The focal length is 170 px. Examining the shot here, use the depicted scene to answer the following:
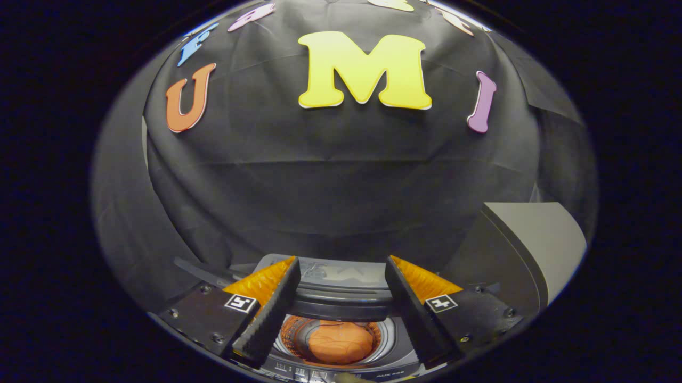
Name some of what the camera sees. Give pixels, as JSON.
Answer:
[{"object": "black cloth wall", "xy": [341, 175]}, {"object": "lid", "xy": [335, 282]}, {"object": "washing machine", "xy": [341, 348]}]

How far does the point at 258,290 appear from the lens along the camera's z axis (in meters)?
0.085
